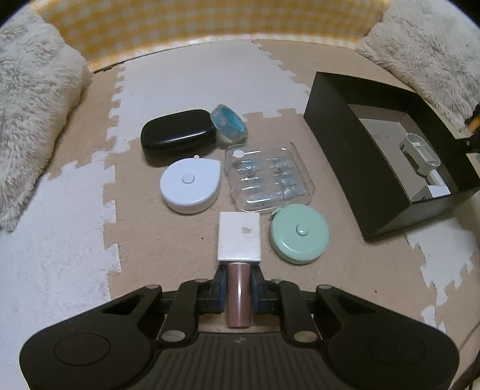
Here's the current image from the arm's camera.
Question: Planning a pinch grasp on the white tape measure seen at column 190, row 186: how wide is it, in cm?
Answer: 5

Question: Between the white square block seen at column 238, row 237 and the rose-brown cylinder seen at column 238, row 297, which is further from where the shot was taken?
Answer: white square block

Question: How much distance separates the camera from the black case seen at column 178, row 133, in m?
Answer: 0.20

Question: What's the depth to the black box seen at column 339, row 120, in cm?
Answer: 19

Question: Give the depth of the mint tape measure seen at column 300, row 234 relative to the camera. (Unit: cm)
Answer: 17

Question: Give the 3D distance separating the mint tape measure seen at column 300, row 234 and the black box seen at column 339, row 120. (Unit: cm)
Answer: 12

